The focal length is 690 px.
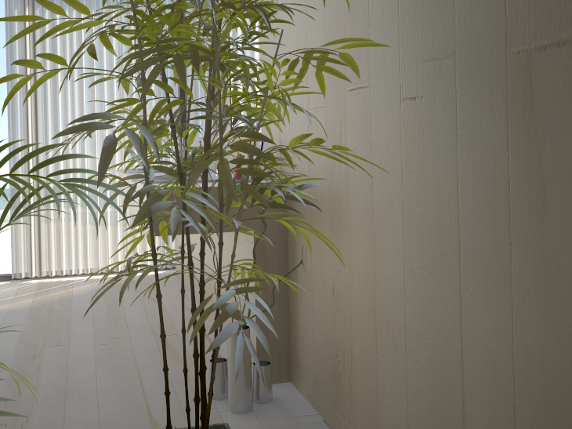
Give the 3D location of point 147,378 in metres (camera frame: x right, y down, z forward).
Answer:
(-0.56, 0.66, 2.85)

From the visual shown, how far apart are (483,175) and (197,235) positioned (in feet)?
9.11

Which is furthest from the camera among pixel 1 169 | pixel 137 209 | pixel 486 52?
pixel 1 169

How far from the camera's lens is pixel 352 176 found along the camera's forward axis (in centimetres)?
204

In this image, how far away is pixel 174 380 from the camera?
9.24 feet

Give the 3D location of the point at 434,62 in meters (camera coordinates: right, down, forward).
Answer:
(0.33, -0.34, 1.53)

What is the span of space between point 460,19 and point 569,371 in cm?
70

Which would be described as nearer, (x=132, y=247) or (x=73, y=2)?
(x=73, y=2)

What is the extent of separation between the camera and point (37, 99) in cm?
472

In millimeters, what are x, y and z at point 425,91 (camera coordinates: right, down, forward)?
(320, -282, 1582)

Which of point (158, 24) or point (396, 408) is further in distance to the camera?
point (396, 408)

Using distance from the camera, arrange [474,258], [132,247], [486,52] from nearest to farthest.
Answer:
[486,52], [474,258], [132,247]

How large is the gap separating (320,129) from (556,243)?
120 cm

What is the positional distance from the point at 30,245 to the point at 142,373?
7.48 ft

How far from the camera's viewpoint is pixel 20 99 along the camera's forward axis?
4.73 m

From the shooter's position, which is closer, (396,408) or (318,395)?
(396,408)

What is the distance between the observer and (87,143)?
4.89 m

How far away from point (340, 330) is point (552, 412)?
1.02 meters

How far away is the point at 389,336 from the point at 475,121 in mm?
694

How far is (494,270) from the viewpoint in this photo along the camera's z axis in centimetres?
137

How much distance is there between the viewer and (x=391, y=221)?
180 centimetres

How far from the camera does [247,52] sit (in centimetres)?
323

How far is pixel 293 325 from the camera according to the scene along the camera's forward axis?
2.71m
